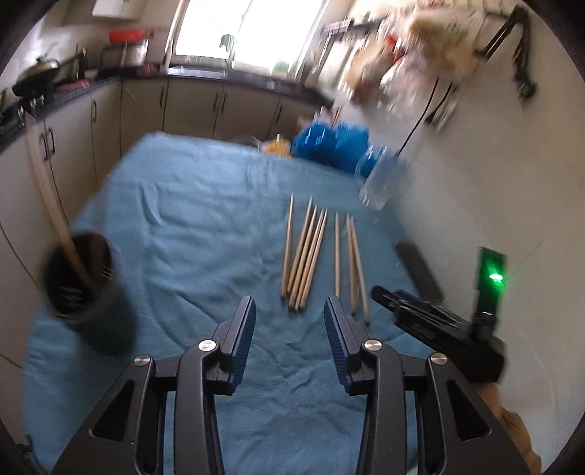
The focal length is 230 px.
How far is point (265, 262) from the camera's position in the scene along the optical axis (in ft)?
1.03

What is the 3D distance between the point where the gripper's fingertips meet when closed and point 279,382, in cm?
13.3

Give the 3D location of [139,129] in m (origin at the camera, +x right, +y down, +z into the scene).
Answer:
(-1.037, -0.783, 1.129)

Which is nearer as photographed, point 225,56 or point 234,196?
point 234,196

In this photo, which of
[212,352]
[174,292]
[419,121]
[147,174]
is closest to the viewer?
[212,352]

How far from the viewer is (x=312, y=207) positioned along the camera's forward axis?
0.45 meters

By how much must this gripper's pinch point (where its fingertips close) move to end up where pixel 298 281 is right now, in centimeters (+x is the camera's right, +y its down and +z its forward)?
(1.0, 1.6, 17.7)

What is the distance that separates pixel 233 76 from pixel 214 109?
0.28 m

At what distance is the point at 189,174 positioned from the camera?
394 millimetres

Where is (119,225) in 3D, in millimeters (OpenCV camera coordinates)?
(-249, -28, 256)

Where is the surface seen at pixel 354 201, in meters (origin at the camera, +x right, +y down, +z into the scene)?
(0.162, -0.110, 0.550)

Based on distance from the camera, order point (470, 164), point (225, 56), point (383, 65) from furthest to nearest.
point (225, 56) > point (383, 65) > point (470, 164)

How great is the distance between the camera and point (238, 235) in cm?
33.1

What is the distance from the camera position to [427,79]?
50.0 centimetres

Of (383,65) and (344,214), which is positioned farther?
(383,65)

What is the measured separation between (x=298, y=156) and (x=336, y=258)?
61.5 cm

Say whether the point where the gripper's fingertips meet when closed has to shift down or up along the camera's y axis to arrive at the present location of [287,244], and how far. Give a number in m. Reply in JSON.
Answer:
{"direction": "up", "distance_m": 0.035}

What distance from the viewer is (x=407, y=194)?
26.84 inches

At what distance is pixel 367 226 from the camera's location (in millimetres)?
485

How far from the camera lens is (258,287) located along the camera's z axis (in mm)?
282

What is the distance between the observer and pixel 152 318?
200 millimetres

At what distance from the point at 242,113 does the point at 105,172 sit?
101.3 centimetres

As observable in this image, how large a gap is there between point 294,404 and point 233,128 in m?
1.49

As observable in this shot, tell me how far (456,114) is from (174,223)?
78.7cm

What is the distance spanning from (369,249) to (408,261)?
0.10 meters

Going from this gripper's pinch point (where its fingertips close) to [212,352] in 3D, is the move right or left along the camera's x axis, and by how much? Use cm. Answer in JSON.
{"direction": "left", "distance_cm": 2.7}
